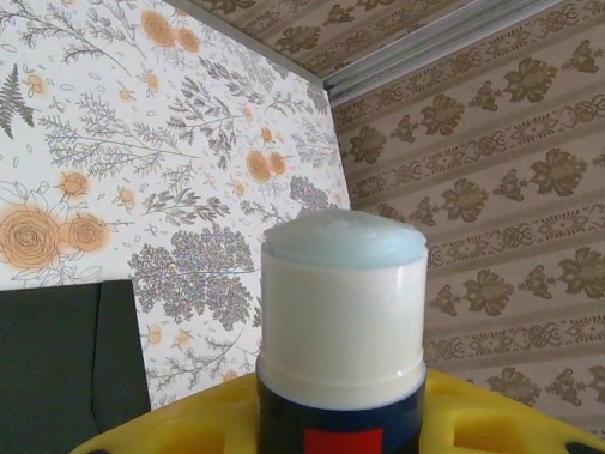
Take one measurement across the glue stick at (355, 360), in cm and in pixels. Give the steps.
Physical size ≈ 2.4 cm
Edges: (258, 360), (423, 361)
Size in pixels = √((423 − 258)² + (361 − 360)²) = 165 px
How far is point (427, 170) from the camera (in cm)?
74.3
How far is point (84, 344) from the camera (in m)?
0.330
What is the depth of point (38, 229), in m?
0.327
